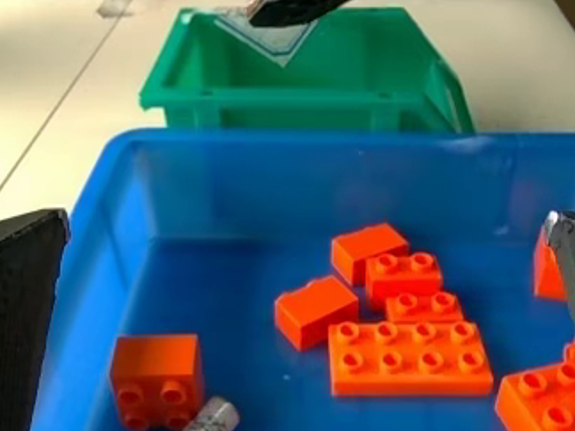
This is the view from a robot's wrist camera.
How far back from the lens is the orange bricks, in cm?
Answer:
From the lens, the orange bricks is about 26.9 cm away.
